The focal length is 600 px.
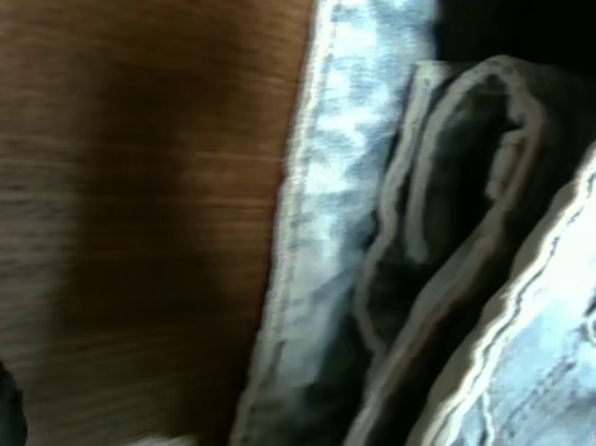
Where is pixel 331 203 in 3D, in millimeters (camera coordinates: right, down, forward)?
(7, -4, 128)

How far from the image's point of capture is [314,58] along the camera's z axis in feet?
0.362

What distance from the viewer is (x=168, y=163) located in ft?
0.335

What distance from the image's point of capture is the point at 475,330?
0.099 metres

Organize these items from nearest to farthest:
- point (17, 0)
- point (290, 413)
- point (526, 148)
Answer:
1. point (17, 0)
2. point (526, 148)
3. point (290, 413)

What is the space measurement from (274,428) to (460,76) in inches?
3.63

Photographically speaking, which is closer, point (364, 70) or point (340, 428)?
point (364, 70)

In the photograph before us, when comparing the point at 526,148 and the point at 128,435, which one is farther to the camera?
the point at 128,435

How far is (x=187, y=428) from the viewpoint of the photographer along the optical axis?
5.38 inches

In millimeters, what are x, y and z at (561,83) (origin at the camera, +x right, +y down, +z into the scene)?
(48, -25, 106)

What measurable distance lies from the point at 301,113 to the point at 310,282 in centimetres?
3.9

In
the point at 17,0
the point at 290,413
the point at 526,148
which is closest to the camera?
the point at 17,0

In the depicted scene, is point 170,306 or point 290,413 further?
point 290,413

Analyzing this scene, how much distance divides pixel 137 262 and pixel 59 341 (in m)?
0.018

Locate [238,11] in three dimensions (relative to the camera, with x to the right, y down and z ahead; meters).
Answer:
(-0.010, -0.035, 0.098)

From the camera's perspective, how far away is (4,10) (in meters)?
0.076

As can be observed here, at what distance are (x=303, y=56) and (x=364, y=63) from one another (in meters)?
0.013

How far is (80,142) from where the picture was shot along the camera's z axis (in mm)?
91

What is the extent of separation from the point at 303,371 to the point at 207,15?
86 mm

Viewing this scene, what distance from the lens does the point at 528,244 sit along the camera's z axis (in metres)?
0.099

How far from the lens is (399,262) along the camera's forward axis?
0.457ft

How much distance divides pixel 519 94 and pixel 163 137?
63 mm

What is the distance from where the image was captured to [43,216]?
0.092 m
